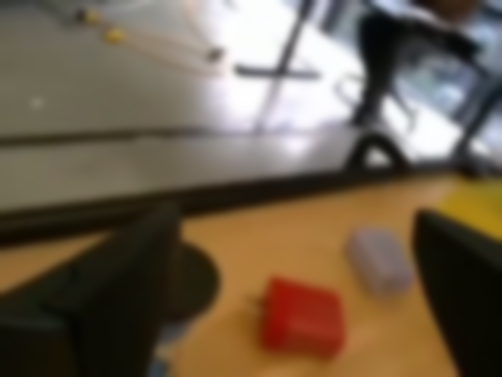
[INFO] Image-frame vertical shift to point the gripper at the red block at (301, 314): down
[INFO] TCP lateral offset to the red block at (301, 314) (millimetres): 23 to the right
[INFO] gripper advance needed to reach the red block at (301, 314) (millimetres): 160
